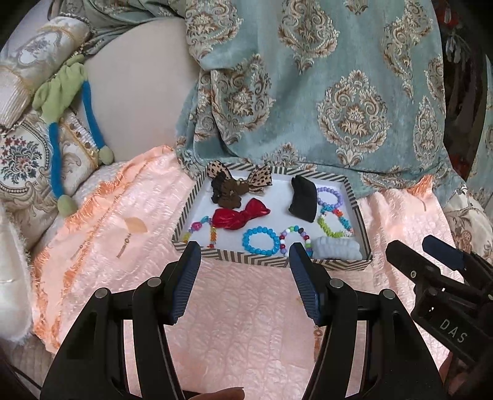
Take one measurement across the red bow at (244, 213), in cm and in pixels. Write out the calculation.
Actual size ≈ 10.6 cm
Edges: (212, 223), (266, 207)
Apparent size = √((266 - 212)² + (223 - 207)²) = 56 px
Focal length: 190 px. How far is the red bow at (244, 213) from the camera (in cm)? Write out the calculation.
Depth = focal length × actual size / apparent size = 190 × 10.6 / 56 = 36.0 cm
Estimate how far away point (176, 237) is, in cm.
29.4
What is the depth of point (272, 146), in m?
0.465
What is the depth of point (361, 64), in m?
0.326
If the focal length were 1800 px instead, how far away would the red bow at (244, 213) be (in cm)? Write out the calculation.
Depth = focal length × actual size / apparent size = 1800 × 10.6 / 56 = 340.7 cm
